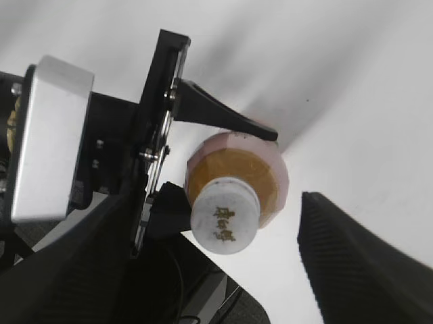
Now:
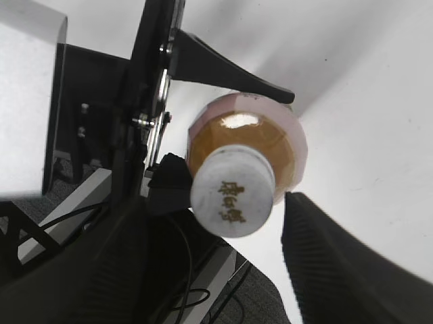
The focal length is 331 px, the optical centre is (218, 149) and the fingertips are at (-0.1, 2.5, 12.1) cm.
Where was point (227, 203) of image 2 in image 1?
[221, 225]
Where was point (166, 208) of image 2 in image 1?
[163, 233]
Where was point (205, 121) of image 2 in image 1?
[202, 155]
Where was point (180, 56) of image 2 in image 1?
[181, 102]
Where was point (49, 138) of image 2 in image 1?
[75, 171]
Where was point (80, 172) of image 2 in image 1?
[90, 198]
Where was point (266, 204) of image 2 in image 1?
[253, 227]
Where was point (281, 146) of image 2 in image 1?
[265, 178]
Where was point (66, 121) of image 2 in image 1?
[84, 154]
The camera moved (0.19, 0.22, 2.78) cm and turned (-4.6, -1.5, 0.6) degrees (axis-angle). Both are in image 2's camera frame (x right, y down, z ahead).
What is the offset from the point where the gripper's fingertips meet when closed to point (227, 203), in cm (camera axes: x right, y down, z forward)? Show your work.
In image 1: (221, 225)
Lens distortion: small
With the camera's turn undone = (221, 225) rotated by (4.6, 1.5, -0.6) degrees = (230, 197)
Parallax in y = 197 - 203 = -6 px, too small to triangulate
Estimated depth ≈ 10.7 cm
Right of the camera = (x - centre x) * depth / focal length = (227 - 218) * 10.7 / 331 = 0.3 cm
Down from the camera = (y - centre y) * depth / focal length = (203 - 149) * 10.7 / 331 = 1.7 cm
Offset = (right, down, depth) - fingertips = (0.3, 1.7, 10.7) - (-0.1, 2.5, 12.1) = (0.4, -0.8, -1.4) cm
Between the fingers? maybe
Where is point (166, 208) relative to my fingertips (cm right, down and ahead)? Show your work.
In image 1: (163, 233)
Lens distortion: small
With the camera's turn undone = (163, 233) rotated by (4.6, 1.5, -0.6) degrees = (173, 205)
Parallax in x = 173 - 166 = 7 px, too small to triangulate
Estimated depth ≈ 18.5 cm
Right of the camera = (x - centre x) * depth / focal length = (166 - 218) * 18.5 / 331 = -2.9 cm
Down from the camera = (y - centre y) * depth / focal length = (208 - 149) * 18.5 / 331 = 3.3 cm
Offset = (right, down, depth) - fingertips = (-2.9, 3.3, 18.5) - (-0.1, 2.5, 12.1) = (-2.8, 0.8, 6.4) cm
Between the fingers? no
